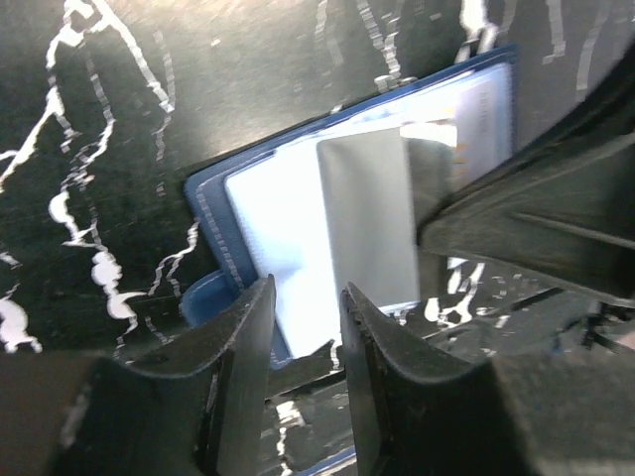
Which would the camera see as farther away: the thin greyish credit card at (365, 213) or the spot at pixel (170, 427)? I think the thin greyish credit card at (365, 213).
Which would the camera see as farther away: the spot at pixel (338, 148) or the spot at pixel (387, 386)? I think the spot at pixel (338, 148).
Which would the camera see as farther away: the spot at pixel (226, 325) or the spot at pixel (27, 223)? I think the spot at pixel (27, 223).
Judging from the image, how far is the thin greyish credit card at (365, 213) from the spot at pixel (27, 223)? roughly 12.0 cm
